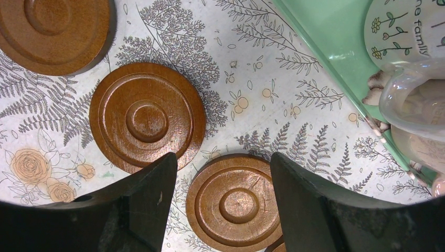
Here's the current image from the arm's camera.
the green tray at (319,32) distance from fingertips - 0.143 metres.
